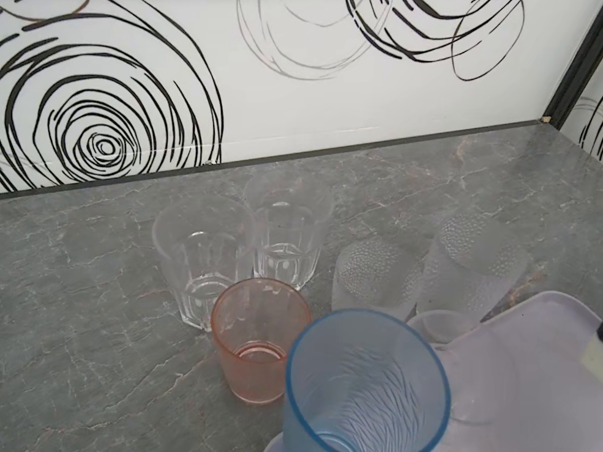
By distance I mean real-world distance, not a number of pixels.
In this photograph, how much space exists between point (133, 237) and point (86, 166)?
0.486ft

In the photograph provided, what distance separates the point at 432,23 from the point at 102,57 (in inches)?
16.90

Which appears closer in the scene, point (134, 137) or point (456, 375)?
point (456, 375)

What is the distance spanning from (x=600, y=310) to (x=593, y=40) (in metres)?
0.475

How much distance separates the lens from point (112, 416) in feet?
1.013

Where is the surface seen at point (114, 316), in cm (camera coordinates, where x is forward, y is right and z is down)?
(37.5, -17.5, 8.1)

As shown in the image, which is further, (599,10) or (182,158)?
(599,10)

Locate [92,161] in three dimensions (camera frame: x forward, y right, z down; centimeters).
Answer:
(53.6, -26.6, -7.3)

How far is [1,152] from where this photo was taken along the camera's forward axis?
0.492 metres

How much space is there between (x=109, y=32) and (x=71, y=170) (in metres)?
0.164

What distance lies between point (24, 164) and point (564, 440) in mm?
631

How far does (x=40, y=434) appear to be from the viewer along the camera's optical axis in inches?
11.56

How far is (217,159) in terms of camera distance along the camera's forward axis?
602 millimetres

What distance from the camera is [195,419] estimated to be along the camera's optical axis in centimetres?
31.3

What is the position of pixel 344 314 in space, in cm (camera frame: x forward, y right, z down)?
(22.3, 2.4, 4.7)

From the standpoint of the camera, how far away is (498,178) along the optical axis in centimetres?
61.3

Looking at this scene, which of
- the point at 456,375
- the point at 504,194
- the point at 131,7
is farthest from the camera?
the point at 504,194

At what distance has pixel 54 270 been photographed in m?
0.407

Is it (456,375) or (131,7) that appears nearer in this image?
(456,375)

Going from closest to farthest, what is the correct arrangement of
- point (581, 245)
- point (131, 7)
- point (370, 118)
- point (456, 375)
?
point (456, 375)
point (131, 7)
point (581, 245)
point (370, 118)

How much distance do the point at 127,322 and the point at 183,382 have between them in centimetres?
8.2

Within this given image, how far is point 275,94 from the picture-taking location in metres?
0.582

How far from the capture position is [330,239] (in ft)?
1.583
